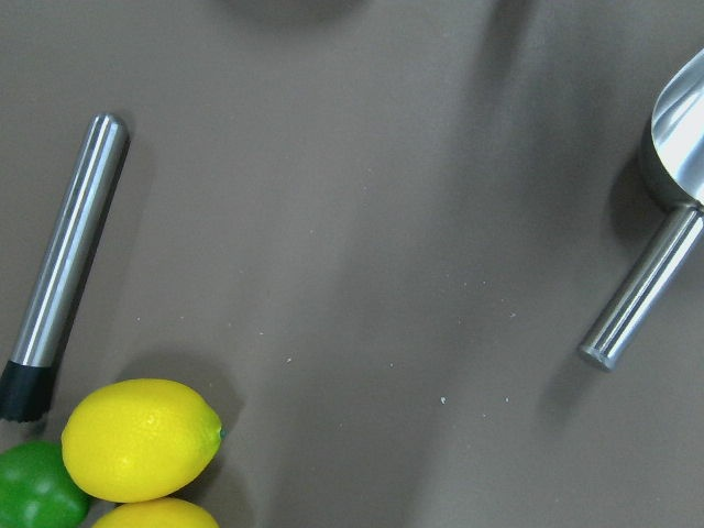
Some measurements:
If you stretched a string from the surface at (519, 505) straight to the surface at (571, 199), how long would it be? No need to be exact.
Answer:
~18 centimetres
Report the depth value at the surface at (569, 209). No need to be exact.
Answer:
~31 centimetres
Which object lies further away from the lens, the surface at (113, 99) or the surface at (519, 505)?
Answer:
The surface at (113, 99)
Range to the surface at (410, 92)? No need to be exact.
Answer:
~33 centimetres
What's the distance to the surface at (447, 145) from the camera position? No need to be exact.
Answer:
~32 centimetres
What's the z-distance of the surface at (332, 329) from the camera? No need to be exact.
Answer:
~32 centimetres
